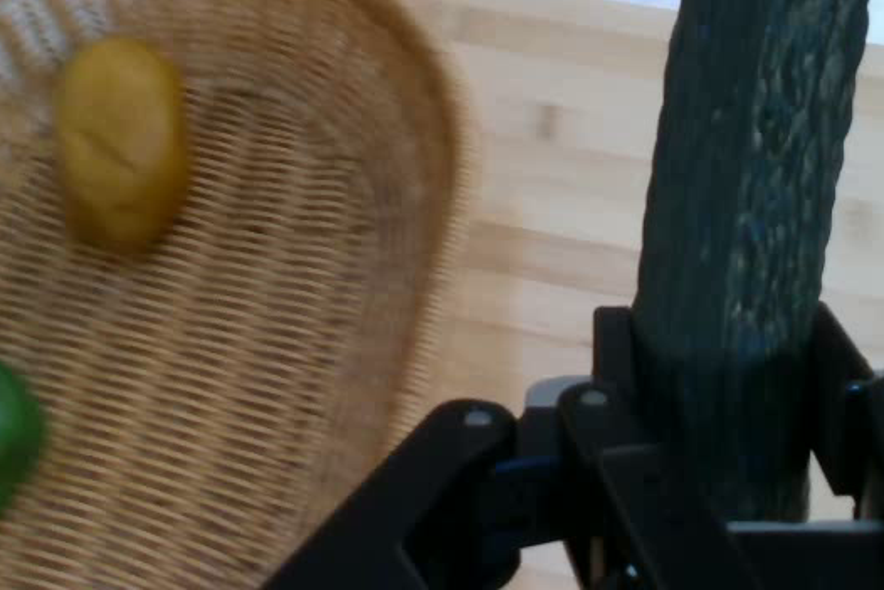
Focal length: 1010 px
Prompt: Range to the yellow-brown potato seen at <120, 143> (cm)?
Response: 40.8cm.

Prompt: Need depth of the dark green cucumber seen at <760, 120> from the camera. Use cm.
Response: 15.2cm.

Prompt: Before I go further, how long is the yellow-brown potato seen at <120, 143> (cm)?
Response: 9.0cm.

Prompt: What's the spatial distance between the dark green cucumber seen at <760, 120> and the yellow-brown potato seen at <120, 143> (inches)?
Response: 12.7in.

